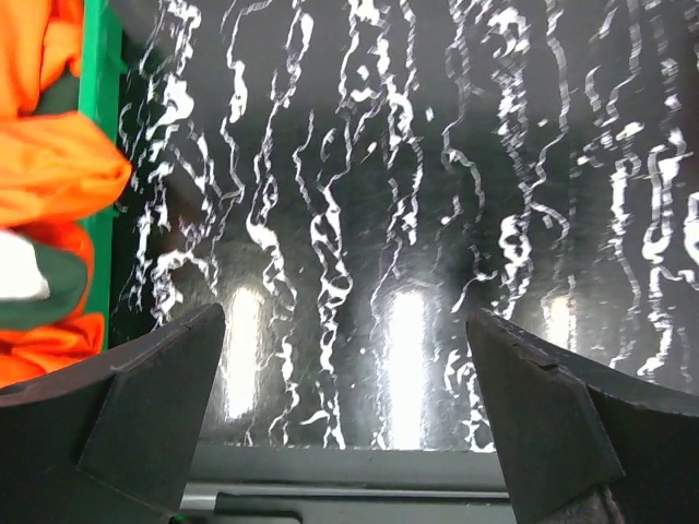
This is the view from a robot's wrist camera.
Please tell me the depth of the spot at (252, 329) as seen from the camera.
It's 35.7 cm away.
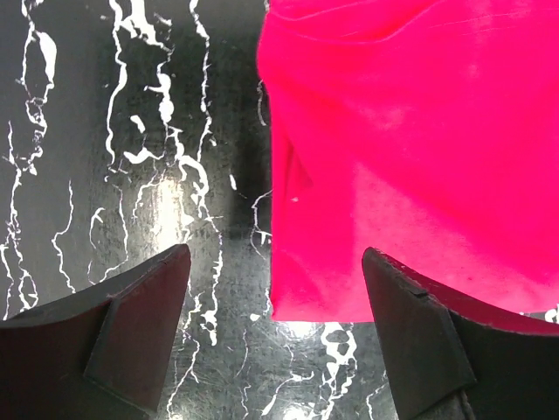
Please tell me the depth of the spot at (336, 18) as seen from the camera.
It's 20.0 cm away.
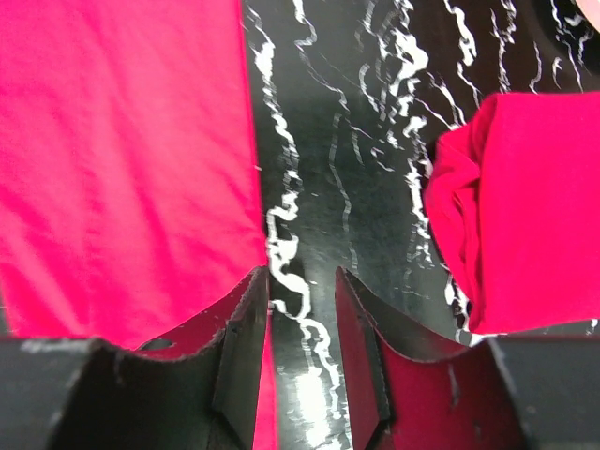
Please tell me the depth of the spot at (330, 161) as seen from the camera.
It's 30.0 cm away.
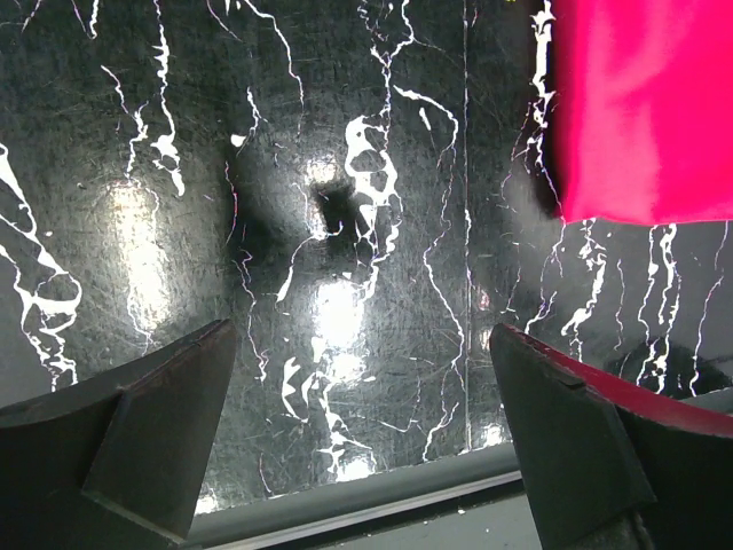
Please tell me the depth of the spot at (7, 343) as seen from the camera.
It's 20.1 cm away.
